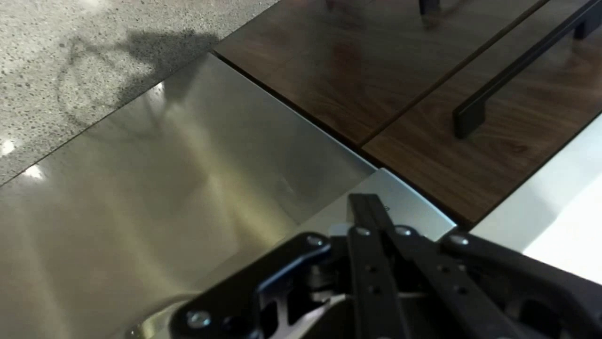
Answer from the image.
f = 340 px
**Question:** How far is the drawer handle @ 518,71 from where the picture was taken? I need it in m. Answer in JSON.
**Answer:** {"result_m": 0.343}

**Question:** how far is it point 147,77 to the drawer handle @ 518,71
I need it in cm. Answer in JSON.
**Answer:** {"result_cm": 79.4}

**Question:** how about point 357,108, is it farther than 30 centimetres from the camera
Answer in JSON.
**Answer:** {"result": true}

